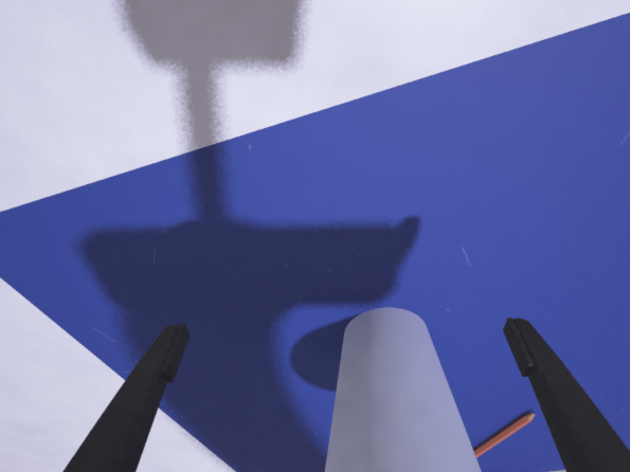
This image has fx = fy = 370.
Query: how much left or right till im lined up with the cup at (397, 423)
(Unit: metres)
Result: right: 0.025 m
Query: am I lined up on pixel (236, 48) to within 0.04 m
Result: no
Query: How far does the hand need to go straight ahead to be even with the pencil at (504, 433) in metres?
Result: 0.074 m
